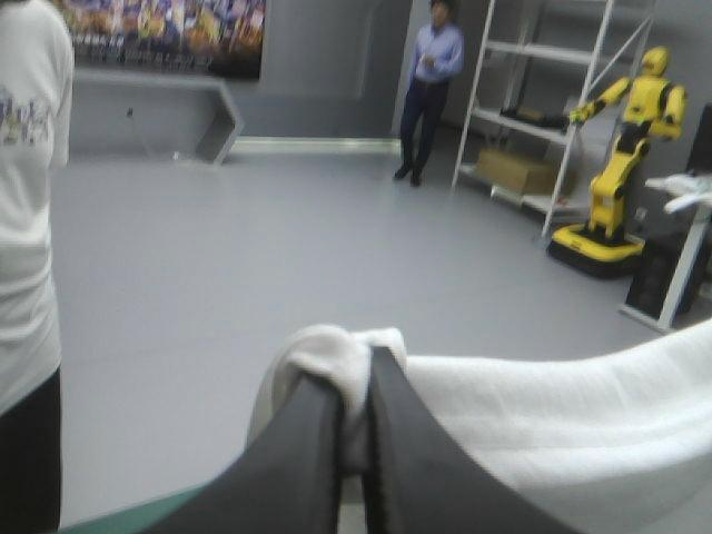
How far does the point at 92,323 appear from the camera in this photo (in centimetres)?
251.1

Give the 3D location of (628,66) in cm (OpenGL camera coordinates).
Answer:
(198.0, 124.5, -398.4)

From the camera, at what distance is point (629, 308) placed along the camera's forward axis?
321.9cm

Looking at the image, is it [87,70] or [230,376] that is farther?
[87,70]

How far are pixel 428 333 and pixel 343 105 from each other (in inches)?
135.75

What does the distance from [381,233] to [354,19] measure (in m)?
2.53

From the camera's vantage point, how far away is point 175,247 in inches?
131.09

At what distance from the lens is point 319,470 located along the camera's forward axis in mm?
73

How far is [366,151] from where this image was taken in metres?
6.00

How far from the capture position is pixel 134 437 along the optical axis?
6.299ft

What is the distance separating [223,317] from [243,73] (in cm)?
304.9

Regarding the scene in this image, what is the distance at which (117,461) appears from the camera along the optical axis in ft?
5.98

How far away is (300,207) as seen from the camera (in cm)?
424.2

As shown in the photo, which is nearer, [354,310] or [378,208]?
[354,310]

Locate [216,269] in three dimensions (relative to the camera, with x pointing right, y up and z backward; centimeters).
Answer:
(-76.9, -17.2, -313.4)

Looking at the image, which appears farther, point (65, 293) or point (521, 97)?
point (521, 97)

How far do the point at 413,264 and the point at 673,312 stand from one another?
1.46 meters
